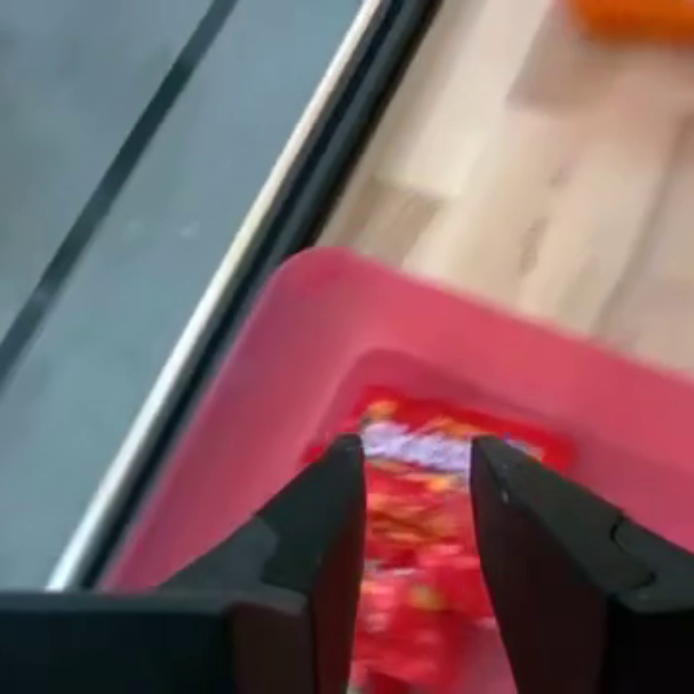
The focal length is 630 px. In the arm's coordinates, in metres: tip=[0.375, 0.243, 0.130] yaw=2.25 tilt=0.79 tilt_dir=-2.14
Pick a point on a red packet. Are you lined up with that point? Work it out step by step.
Red packet: pixel (419, 521)
Where the gripper would land if it went straight down: (503, 537)
Gap right in the image: about -0.025 m
Gap up in the image: about 0.004 m
Image right, in the arm's axes = (cos(yaw), sin(yaw)) = (cos(2.25), sin(2.25)) = (-0.628, 0.778)
Image up, in the arm's axes = (-sin(yaw), cos(yaw)) = (-0.778, -0.628)
Move = gap right * image right + gap up * image up = -0.025 * (-0.628, 0.778) + 0.004 * (-0.778, -0.628) = (0.013, -0.022) m
New position = tip + move = (0.375, 0.243) + (0.013, -0.022) = (0.388, 0.221) m
Length of the move = sqrt(0.013^2 + (-0.022)^2) = 0.026 m
Lined up (within 0.02 m)? 0.026 >= 0.02, so no
